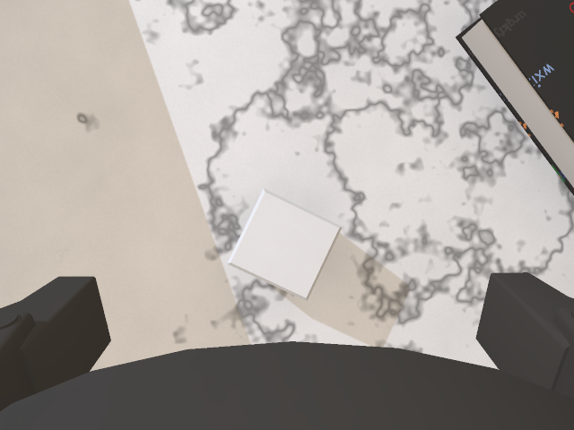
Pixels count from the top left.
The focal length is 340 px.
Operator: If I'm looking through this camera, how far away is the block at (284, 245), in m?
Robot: 0.123 m
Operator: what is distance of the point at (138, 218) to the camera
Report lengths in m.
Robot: 0.144 m
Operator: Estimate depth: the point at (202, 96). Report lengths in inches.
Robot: 5.8 in
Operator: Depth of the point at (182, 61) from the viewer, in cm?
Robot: 14.6 cm
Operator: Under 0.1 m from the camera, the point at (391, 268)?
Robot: no
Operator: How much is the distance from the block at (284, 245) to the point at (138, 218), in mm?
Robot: 66 mm
